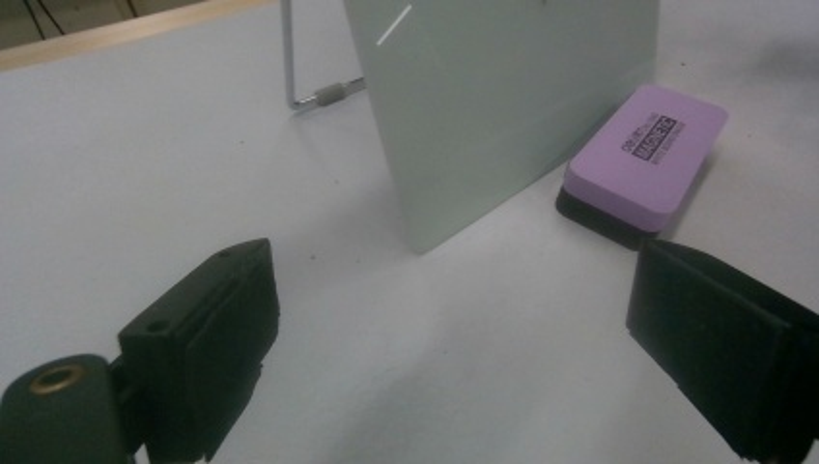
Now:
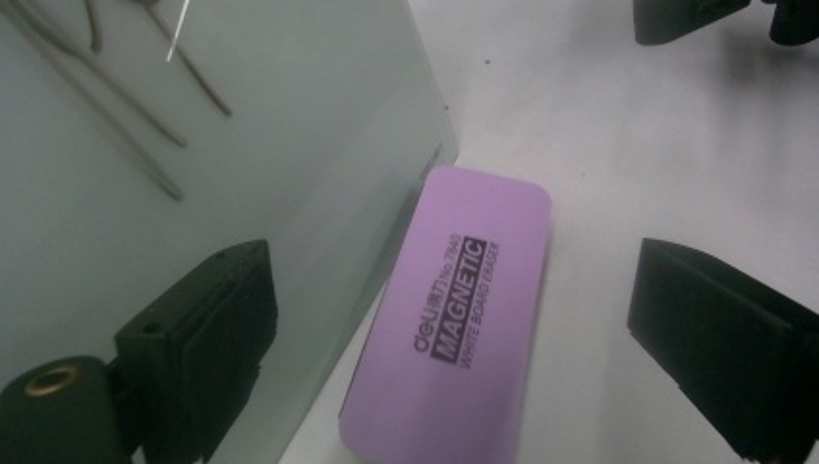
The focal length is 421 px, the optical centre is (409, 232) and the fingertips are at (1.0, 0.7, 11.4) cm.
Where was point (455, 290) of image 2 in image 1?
[652, 134]
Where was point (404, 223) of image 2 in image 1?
[611, 112]
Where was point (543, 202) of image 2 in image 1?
[722, 117]
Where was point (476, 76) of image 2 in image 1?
[672, 69]
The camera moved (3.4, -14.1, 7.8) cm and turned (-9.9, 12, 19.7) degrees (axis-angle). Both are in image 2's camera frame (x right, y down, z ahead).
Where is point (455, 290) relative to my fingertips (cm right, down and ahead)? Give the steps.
Same point in image 1: (652, 134)
Lens distortion: small
Without the rotation = (652, 134) rotated by (9.9, -12, -19.7) degrees = (502, 4)
Parallax in y = 4 - 290 = -286 px
Pixels from centre = 4 - 232 = -228 px
Depth = (focal length · move down - pixels from centre · move ahead) / parallax = (421 · (-14.1) - (-228) · 7.8) / (-286) = (-5936.1 - (-1778.4)) / (-286) = -4157.7 / (-286) = 14.5 cm
Right of the camera = (x - centre x) · depth / focal length = (455 - 409) · 14.5 / 421 = 1.6 cm
Down from the camera = (y - centre y) · depth / focal length = (290 - 232) · 14.5 / 421 = 2.0 cm
From the fingertips = (right, down, depth) - fingertips = (1.6, 2.0, 14.5) - (1.0, 0.7, 11.4) = (0.6, 1.3, 3.1) cm
Between the fingers? no
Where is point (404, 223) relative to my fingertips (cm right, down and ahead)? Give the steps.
Same point in image 1: (611, 112)
Lens distortion: small
Without the rotation = (611, 112) rotated by (9.9, -12, -19.7) degrees = (460, -8)
Parallax in y = -8 - 223 = -231 px
Pixels from centre = -8 - 232 = -240 px
Depth = (focal length · move down - pixels from centre · move ahead) / parallax = (421 · (-14.1) - (-240) · 7.8) / (-231) = (-5936.1 - (-1872)) / (-231) = -4064.1 / (-231) = 17.6 cm
Right of the camera = (x - centre x) · depth / focal length = (404 - 409) · 17.6 / 421 = -0.2 cm
Down from the camera = (y - centre y) · depth / focal length = (223 - 232) · 17.6 / 421 = -0.4 cm
From the fingertips = (right, down, depth) - fingertips = (-0.2, -0.4, 17.6) - (1.0, 0.7, 11.4) = (-1.2, -1.1, 6.2) cm
Between the fingers? no
